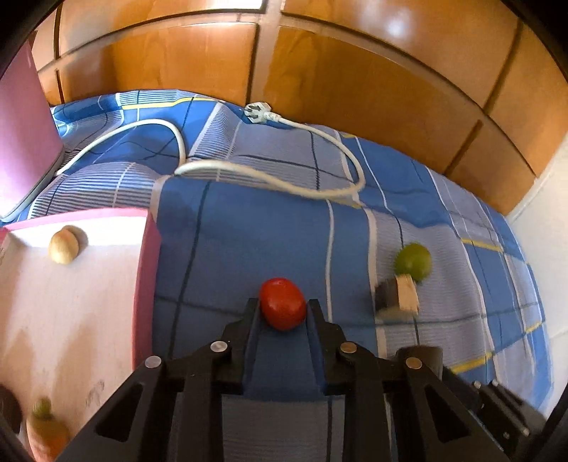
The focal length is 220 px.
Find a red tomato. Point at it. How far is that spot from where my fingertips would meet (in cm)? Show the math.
Where the fingertips would meet: at (281, 304), depth ≈ 13.1 cm
Red tomato: at (283, 304), depth ≈ 11.0 cm
Forward = object depth - fingertip depth = 11.0 - 13.1 = -2.1 cm
Right of the fingertips ≈ 0.1 cm
Down from the fingertips ≈ -0.6 cm
Total distance = √(forward² + right² + down²) = √((-2.1)² + 0.1² + (-0.6)²) = 2.2 cm
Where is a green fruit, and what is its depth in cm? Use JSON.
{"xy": [413, 260], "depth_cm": 14.9}
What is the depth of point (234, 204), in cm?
14.9
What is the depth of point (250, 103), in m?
0.262
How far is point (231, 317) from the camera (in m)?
0.122
